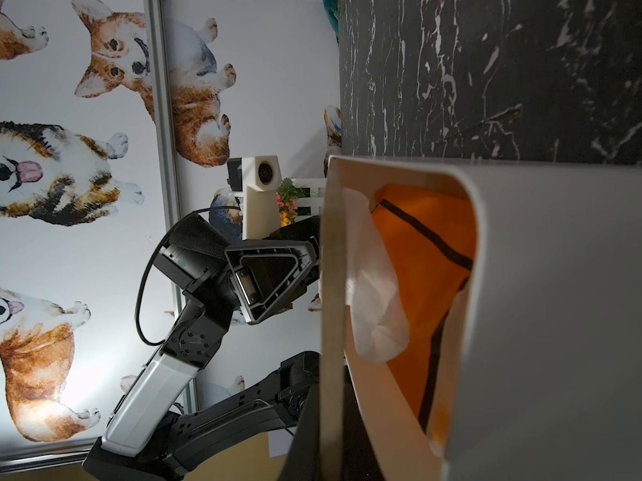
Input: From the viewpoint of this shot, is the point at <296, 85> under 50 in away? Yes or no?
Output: yes
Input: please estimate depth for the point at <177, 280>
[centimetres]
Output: approx. 32.5 cm
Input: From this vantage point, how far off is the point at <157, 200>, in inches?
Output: approx. 26.7 in
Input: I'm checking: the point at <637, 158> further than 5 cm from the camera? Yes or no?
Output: yes
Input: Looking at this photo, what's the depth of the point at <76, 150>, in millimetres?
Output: approx. 653 mm
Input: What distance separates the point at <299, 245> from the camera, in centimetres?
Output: approx. 23.2 cm
